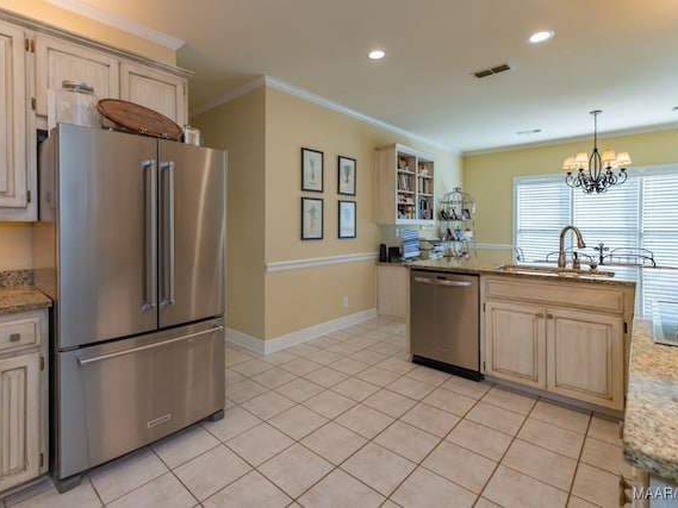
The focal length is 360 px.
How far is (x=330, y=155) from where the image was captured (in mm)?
4378

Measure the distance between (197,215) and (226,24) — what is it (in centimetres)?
153

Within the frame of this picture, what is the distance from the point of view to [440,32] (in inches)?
111

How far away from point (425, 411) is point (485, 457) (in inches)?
22.0

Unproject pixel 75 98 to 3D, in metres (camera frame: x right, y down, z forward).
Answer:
(-1.52, -0.90, 2.03)

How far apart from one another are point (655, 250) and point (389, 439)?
225 inches

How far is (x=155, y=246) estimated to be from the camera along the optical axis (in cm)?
202

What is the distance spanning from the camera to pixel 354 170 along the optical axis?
4742 millimetres

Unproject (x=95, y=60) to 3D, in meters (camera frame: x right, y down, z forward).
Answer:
(-1.58, -1.26, 2.30)

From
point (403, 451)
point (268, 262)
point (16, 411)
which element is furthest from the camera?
point (268, 262)

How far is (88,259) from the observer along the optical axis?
71.4 inches

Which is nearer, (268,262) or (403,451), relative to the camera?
(403,451)

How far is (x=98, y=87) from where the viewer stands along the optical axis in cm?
232

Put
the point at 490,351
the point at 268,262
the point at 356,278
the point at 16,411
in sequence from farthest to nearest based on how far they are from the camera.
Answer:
the point at 356,278, the point at 268,262, the point at 490,351, the point at 16,411

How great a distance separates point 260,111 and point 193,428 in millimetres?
2940

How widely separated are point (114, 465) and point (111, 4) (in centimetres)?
288

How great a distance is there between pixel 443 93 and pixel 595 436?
349 cm

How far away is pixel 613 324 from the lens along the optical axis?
97.1 inches

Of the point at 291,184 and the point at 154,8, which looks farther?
the point at 291,184

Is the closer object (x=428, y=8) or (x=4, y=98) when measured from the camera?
(x=4, y=98)

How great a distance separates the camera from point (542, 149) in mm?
6571

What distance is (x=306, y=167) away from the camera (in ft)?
13.3

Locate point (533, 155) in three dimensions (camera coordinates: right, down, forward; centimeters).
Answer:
(352, -180, 668)
